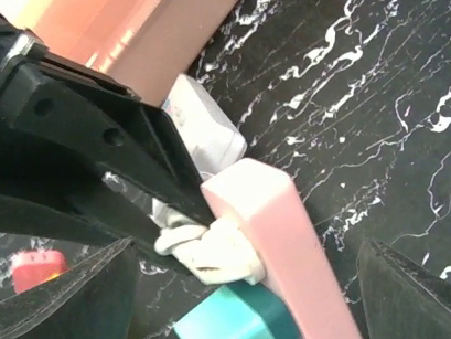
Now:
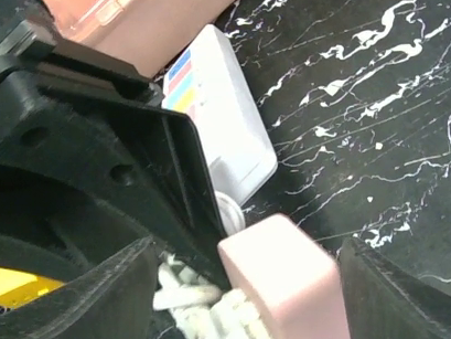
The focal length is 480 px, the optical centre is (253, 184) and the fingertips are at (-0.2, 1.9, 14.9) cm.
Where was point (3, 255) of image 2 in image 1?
[36, 220]
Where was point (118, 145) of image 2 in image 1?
[107, 117]
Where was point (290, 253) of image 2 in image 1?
[261, 180]
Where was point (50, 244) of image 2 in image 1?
[70, 211]
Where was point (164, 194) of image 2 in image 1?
[150, 155]
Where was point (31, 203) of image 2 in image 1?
[52, 186]
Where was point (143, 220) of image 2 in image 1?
[136, 174]
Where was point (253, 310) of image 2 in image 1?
[233, 225]
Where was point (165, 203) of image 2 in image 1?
[151, 160]
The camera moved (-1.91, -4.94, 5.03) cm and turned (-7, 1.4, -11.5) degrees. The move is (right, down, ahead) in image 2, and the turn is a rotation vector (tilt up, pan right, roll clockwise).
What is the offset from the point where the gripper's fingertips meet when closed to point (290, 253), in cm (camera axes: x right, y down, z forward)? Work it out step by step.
Same point in image 1: (261, 180)
Lens distortion: small
Without the rotation = (261, 180) rotated by (7, -1.4, 11.5) degrees = (256, 122)
Parallax in y = 122 - 253 = -131 px
Pixels from centre = 122 - 184 = -62 px
Depth = (focal length * move down - pixels from centre * move ahead) / parallax = (480 * (-4.94) - (-62) * 5.03) / (-131) = (-2371.2 - (-311.86)) / (-131) = -2059.34 / (-131) = 15.7 cm
Right of the camera = (x - centre x) * depth / focal length = (290 - 253) * 15.7 / 480 = 1.2 cm
Down from the camera = (y - centre y) * depth / focal length = (253 - 184) * 15.7 / 480 = 2.3 cm
Offset = (right, down, depth) - fingertips = (1.2, 2.3, 15.7) - (-0.2, 1.9, 14.9) = (1.4, 0.4, 0.8) cm
If I closed now, would that point be between the fingertips? yes
